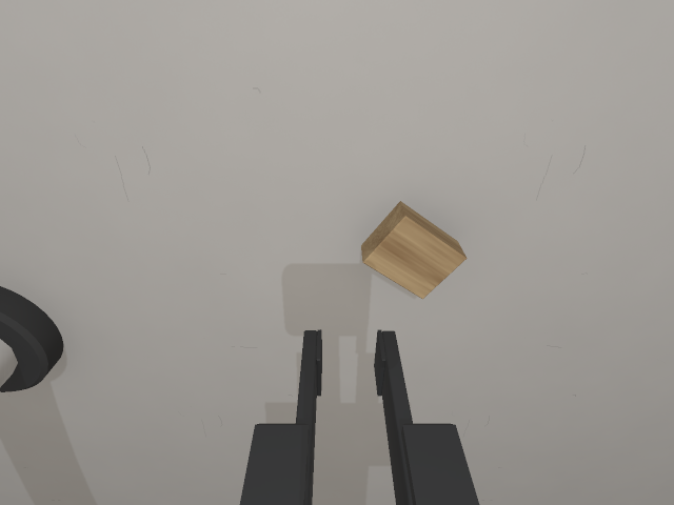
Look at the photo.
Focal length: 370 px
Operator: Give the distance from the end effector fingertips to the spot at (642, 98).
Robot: 18.5 centimeters.
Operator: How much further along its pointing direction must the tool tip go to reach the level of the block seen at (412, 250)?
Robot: Something like 6.6 centimeters.
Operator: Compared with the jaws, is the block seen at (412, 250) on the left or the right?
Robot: Right.
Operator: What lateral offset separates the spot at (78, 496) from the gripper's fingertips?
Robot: Maybe 27.5 centimeters left.
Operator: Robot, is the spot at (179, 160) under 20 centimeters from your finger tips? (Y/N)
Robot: Y.
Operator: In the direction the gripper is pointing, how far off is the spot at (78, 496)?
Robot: 8.8 centimeters ahead.
